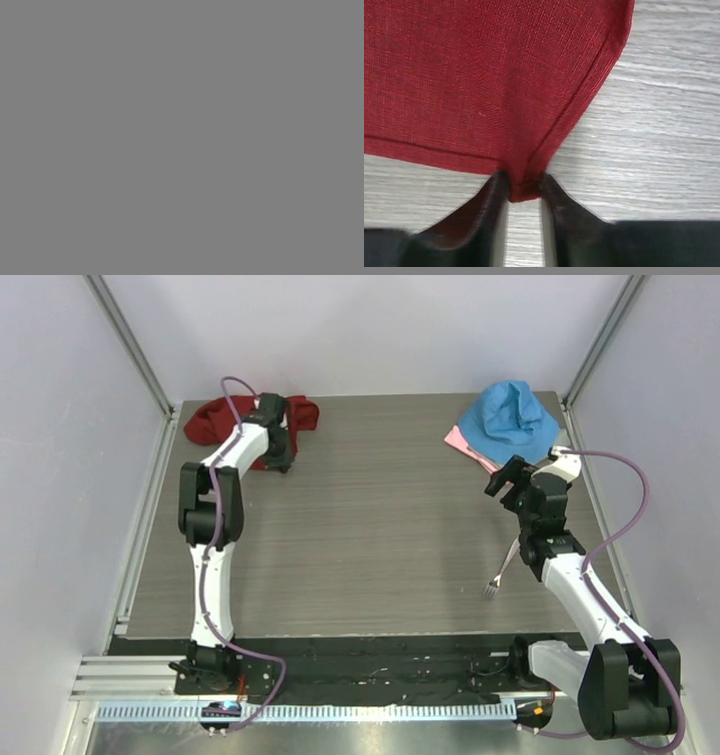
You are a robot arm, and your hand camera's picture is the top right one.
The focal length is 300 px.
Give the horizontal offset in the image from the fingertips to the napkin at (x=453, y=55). 3 centimetres left
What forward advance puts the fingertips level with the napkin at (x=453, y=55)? approx. 3 centimetres
